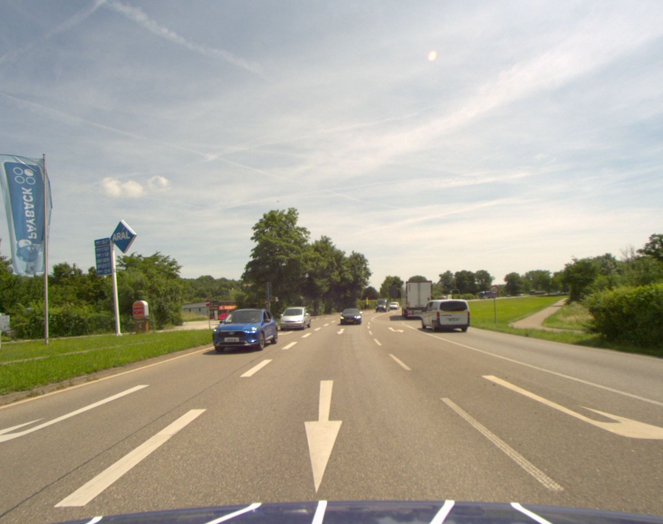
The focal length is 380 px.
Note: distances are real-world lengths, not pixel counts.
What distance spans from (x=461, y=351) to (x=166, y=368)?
32.0ft

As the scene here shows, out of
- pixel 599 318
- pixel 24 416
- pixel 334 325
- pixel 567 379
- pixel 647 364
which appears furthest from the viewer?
pixel 334 325

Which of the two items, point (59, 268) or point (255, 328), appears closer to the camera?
point (255, 328)

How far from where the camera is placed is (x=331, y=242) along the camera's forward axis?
64.7 metres

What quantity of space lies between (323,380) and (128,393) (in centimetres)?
428

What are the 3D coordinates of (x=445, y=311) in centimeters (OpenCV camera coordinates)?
(595, 264, 1972)

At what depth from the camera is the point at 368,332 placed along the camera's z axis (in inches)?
901

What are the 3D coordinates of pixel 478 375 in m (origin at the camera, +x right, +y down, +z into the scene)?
(3.35, 2.60, 8.42)

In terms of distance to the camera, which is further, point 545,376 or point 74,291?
point 74,291

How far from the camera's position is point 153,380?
9.35 m

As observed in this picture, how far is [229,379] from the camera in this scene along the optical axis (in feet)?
29.8

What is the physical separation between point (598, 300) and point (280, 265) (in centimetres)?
3795

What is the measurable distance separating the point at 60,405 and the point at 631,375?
1181 centimetres

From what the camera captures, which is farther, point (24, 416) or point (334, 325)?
point (334, 325)

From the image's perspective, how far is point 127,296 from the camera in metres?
32.9

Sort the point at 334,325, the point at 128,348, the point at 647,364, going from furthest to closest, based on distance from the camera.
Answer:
1. the point at 334,325
2. the point at 128,348
3. the point at 647,364

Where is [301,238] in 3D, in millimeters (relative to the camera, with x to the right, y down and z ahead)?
(-4007, -2962, 49976)

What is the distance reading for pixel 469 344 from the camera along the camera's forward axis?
15.2 metres

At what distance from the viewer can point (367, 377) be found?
340 inches

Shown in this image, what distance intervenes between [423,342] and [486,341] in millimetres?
2758

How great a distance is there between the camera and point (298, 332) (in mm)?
25642

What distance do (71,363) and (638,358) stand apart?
56.5ft

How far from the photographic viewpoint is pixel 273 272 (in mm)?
46418
